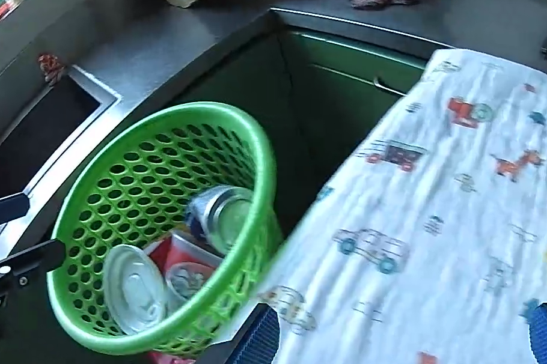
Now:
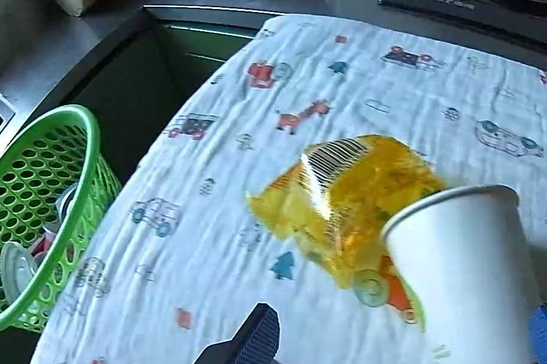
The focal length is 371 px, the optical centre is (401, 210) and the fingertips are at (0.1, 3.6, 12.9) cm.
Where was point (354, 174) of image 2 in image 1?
out of view
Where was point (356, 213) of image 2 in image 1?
out of view
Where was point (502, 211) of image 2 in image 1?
out of view
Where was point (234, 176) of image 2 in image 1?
[463, 218]
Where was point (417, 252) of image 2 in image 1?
out of view
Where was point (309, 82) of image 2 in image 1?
[514, 129]
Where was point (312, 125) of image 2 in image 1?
[530, 175]
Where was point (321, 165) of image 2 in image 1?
out of view
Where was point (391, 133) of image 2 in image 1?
out of view
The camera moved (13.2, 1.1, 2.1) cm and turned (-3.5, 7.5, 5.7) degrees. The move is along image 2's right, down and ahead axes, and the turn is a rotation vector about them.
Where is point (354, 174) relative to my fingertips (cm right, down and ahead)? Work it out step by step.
Match in image 1: out of view, so can't triangulate
Depth ≈ 19.1 cm
Right of the camera = (x − centre x) × depth / focal length = (354 − 401) × 19.1 / 371 = -2.4 cm
Down from the camera = (y − centre y) × depth / focal length = (174 − 210) × 19.1 / 371 = -1.9 cm
Offset = (right, down, depth) − fingertips = (-2.4, -1.9, 19.1) − (0.1, 3.6, 12.9) = (-2.5, -5.5, 6.2) cm
Would closing now pinch that exact spot? no
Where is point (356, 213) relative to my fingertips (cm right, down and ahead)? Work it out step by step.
Match in image 1: out of view, so can't triangulate
Depth ≈ 18.6 cm
Right of the camera = (x − centre x) × depth / focal length = (356 − 401) × 18.6 / 371 = -2.3 cm
Down from the camera = (y − centre y) × depth / focal length = (213 − 210) × 18.6 / 371 = 0.2 cm
Offset = (right, down, depth) − fingertips = (-2.3, 0.2, 18.6) − (0.1, 3.6, 12.9) = (-2.4, -3.4, 5.7) cm
Would closing now pinch that exact spot? no
